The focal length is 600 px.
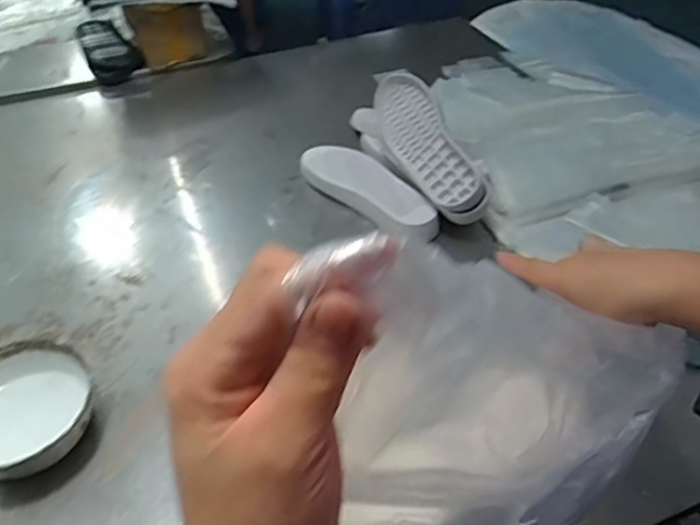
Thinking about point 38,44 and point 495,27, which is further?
point 38,44

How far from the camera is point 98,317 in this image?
73.4cm

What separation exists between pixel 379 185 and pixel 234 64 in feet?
1.329

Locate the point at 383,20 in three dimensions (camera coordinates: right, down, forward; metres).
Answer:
(0.084, -0.611, 1.520)

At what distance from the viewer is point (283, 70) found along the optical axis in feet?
3.202

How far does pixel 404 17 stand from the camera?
58.45 inches

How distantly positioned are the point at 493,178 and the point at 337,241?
0.718 ft

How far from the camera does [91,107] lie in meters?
1.029

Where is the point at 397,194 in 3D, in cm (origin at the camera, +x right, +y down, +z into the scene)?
(6.3, -9.1, 80.9)

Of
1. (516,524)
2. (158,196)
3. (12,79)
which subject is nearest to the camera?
(516,524)

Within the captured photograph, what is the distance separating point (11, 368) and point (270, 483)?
0.541 metres

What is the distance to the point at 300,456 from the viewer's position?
0.191 meters

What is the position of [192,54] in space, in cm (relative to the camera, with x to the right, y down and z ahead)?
(-27.0, -35.5, 101.6)

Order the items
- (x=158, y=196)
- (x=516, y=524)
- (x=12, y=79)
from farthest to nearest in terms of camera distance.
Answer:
(x=12, y=79), (x=158, y=196), (x=516, y=524)

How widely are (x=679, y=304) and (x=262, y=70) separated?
2.581 feet

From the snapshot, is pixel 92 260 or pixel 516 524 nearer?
pixel 516 524

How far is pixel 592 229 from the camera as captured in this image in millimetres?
750

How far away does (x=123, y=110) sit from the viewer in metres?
1.003

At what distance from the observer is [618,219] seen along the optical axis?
74.1 centimetres

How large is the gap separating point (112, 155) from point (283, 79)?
0.984 feet

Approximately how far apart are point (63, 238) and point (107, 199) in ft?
0.292

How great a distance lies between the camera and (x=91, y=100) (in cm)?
104.2

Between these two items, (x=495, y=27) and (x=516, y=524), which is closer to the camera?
(x=516, y=524)
